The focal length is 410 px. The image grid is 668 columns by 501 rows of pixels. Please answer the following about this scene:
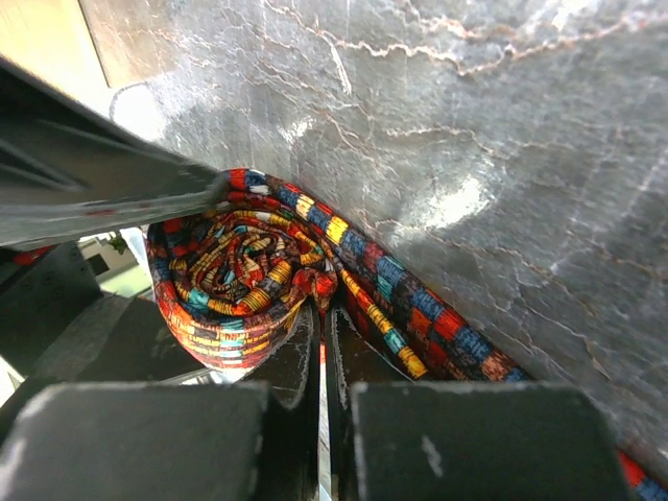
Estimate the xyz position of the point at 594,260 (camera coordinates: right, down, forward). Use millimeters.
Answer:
(43, 1, 66)

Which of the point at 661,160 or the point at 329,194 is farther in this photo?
the point at 329,194

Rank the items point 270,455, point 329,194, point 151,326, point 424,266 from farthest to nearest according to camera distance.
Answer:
1. point 151,326
2. point 329,194
3. point 424,266
4. point 270,455

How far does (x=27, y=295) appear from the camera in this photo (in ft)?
0.527

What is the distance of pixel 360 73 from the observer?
0.087 meters

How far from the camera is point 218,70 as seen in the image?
141mm

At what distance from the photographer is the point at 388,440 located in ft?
0.103

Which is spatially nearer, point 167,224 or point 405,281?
point 405,281

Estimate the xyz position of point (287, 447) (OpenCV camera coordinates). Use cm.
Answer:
(-0.6, 2.5, 5.1)

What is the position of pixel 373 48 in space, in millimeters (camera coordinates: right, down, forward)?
(8, -40, 81)

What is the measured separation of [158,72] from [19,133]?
0.093 metres

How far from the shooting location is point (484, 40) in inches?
2.46

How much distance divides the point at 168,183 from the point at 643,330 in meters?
0.111

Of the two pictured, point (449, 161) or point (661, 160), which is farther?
point (449, 161)

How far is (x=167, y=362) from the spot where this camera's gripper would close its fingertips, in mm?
79

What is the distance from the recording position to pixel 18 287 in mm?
155

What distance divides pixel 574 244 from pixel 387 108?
0.045 m

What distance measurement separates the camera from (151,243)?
0.135m

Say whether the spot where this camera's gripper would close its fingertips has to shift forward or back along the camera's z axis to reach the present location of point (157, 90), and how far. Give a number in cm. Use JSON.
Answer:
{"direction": "forward", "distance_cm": 6.0}

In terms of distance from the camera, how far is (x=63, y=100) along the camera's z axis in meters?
0.118

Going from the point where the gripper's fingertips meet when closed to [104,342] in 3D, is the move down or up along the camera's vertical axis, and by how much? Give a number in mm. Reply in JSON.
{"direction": "down", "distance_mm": 20}

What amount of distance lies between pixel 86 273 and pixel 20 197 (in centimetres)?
9.6

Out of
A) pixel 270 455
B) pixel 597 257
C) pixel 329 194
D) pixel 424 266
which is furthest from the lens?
pixel 329 194

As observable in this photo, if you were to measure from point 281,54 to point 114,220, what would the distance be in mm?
62

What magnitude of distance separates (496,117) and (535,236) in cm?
2.2

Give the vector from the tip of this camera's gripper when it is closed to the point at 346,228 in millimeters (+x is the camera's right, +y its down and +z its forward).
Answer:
(6, -28, -28)

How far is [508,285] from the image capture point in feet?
0.275
